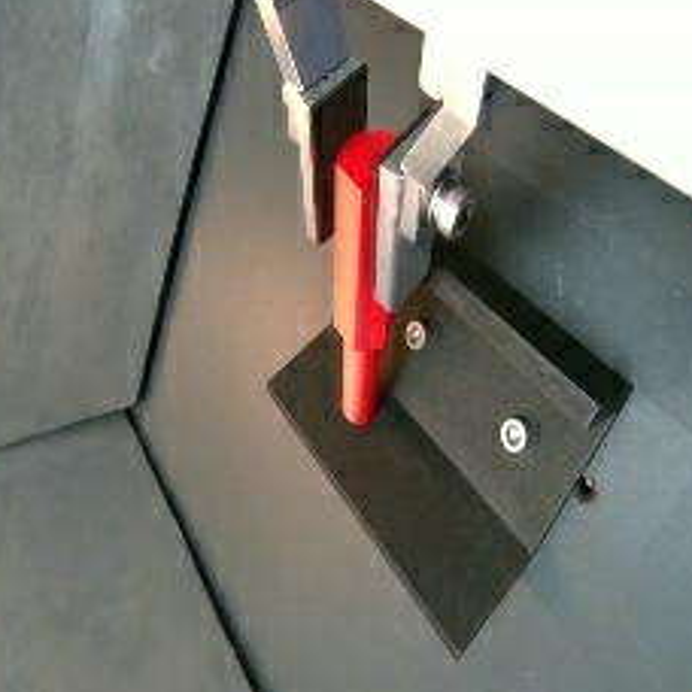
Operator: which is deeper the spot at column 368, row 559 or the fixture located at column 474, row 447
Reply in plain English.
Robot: It's the spot at column 368, row 559.
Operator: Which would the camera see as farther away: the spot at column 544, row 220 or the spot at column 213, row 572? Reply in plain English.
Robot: It's the spot at column 213, row 572.
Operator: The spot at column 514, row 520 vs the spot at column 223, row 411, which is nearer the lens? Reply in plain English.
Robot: The spot at column 514, row 520 sits closer.
